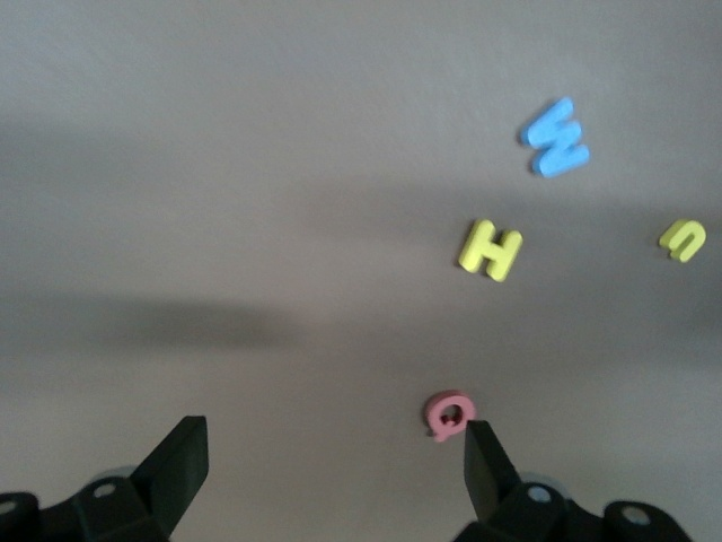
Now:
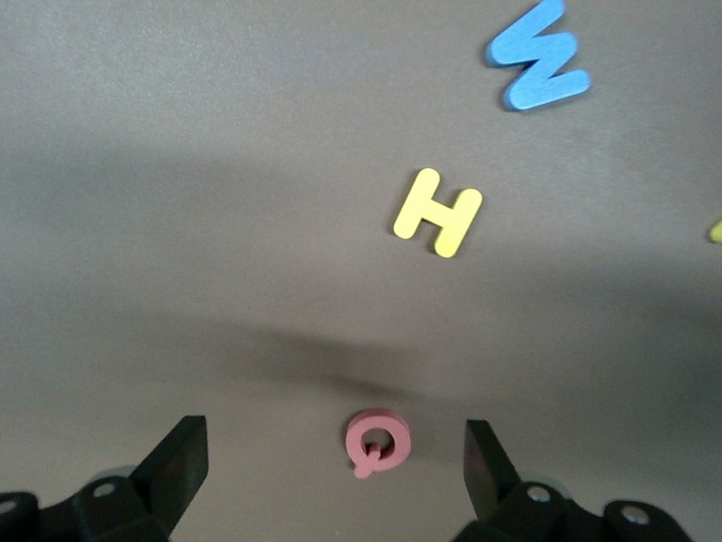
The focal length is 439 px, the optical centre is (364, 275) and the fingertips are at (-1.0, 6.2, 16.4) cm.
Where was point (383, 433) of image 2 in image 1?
[454, 407]
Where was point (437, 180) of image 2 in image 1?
[491, 228]
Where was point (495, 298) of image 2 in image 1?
[534, 308]
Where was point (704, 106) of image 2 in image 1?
[657, 166]
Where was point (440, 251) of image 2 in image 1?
[494, 277]
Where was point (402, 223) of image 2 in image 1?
[465, 258]
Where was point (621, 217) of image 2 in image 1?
[610, 243]
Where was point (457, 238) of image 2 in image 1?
[506, 268]
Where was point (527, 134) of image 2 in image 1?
[549, 192]
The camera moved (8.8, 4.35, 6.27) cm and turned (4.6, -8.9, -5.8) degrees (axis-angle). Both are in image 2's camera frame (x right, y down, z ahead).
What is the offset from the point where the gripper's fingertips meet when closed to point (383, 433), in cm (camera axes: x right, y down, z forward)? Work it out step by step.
In image 1: (454, 407)
Lens distortion: small
Corrected for the turn = (454, 407) rotated by (-4.6, 8.9, 5.8) degrees = (515, 466)
Shift in x = 515 − 383 = 132 px
Pixels from centre = 515 − 364 = 151 px
Depth = (focal length × move right − pixels from centre × move ahead) / shift = (439 × 8.8 − 151 × 6.27) / 132 = (3863.2 − 946.77) / 132 = 2916.43 / 132 = 22.1 cm
Right of the camera = (x − centre x) × depth / focal length = (383 − 364) × 22.1 / 439 = 1.0 cm
Down from the camera = (y − centre y) × depth / focal length = (433 − 275) × 22.1 / 439 = 8.0 cm
Offset = (right, down, depth) − fingertips = (1.0, 8.0, 22.1) − (-1.0, 6.2, 16.4) = (2.0, 1.8, 5.7) cm
Would the fingertips close on that exact spot? no
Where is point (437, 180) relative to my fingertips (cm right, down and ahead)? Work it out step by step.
In image 1: (491, 228)
Lens distortion: small
Corrected for the turn = (491, 228) rotated by (-4.6, 8.9, 5.8) degrees = (571, 279)
Shift in x = 571 − 437 = 134 px
Pixels from centre = 571 − 364 = 207 px
Depth = (focal length × move right − pixels from centre × move ahead) / shift = (439 × 8.8 − 207 × 6.27) / 134 = (3863.2 − 1297.89) / 134 = 2565.31 / 134 = 19.1 cm
Right of the camera = (x − centre x) × depth / focal length = (437 − 364) × 19.1 / 439 = 3.2 cm
Down from the camera = (y − centre y) × depth / focal length = (180 − 275) × 19.1 / 439 = -4.1 cm
Offset = (right, down, depth) − fingertips = (3.2, -4.1, 19.1) − (-1.0, 6.2, 16.4) = (4.2, -10.3, 2.7) cm
Would the fingertips close on that exact spot? no
